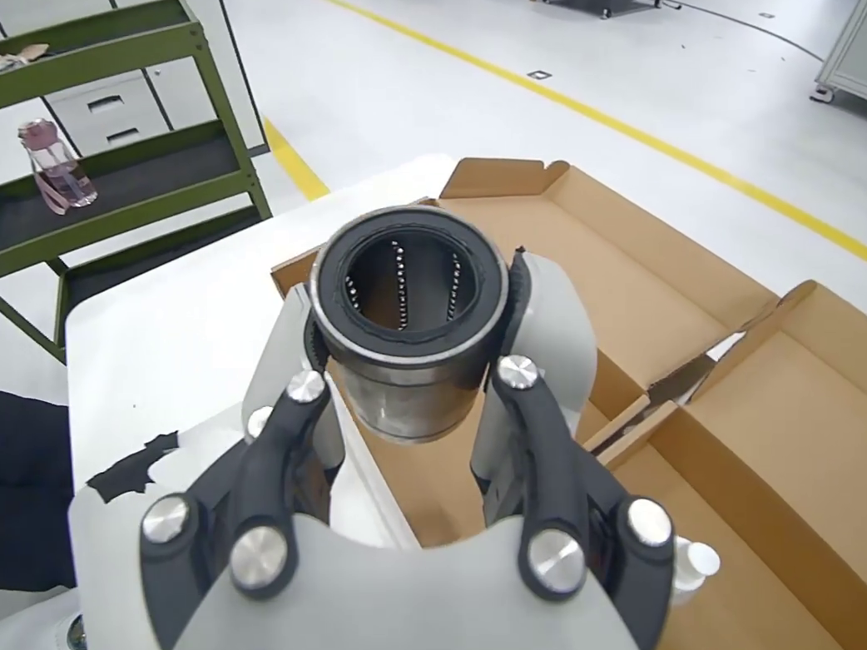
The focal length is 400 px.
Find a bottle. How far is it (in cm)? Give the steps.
Pixel: (63, 183)
Opposite edges: (35, 178), (73, 153)
Size in the image = √((73 - 35)² + (178 - 153)²) = 45 px
Real size ≈ 10.4 cm
Distance = focal length · real size / size in the image = 400 · 10.4 / 45 = 92.4 cm
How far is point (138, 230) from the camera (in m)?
1.53
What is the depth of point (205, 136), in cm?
113.7
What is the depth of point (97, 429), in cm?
39.5
